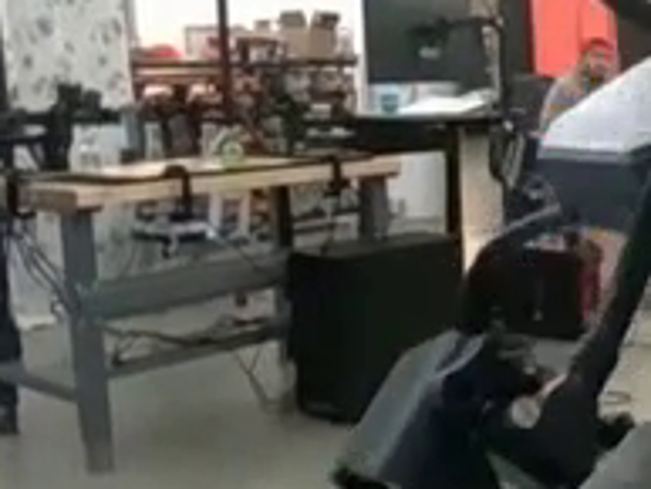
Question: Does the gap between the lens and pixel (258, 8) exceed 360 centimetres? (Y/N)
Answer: Y

